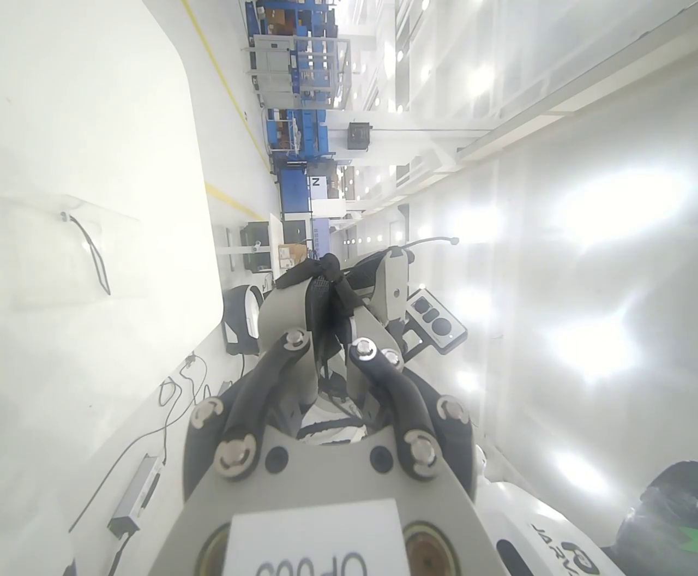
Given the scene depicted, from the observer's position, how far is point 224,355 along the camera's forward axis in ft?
7.98

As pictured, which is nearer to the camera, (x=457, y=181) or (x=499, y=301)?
(x=499, y=301)

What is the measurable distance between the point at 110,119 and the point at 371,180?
759.3 cm

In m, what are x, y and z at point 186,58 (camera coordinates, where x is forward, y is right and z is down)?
(2.092, -1.281, -1.956)

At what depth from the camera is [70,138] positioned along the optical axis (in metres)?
0.26

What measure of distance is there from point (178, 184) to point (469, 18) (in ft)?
22.18

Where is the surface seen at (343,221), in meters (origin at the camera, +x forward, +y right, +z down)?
(7.175, 0.226, -1.907)

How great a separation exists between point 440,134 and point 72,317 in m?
6.57

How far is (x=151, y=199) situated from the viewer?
0.39 metres

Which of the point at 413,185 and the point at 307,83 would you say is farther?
the point at 413,185

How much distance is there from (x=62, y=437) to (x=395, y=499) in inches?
13.04

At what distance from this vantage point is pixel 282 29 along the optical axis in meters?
4.46

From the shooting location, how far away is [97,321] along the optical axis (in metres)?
0.27

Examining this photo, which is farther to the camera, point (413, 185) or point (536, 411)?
point (413, 185)

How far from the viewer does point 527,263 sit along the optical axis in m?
4.00

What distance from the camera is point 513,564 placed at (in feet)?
1.04

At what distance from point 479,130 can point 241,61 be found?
4.53m

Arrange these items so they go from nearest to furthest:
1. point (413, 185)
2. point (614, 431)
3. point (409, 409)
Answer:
point (409, 409) < point (614, 431) < point (413, 185)

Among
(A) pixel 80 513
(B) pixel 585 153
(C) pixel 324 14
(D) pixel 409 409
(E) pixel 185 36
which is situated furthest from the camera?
(C) pixel 324 14

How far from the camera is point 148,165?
0.38m

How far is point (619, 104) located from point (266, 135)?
19.578 feet

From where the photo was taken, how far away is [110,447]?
104.6 centimetres

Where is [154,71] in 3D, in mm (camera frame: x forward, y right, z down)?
(421, -313, -371)
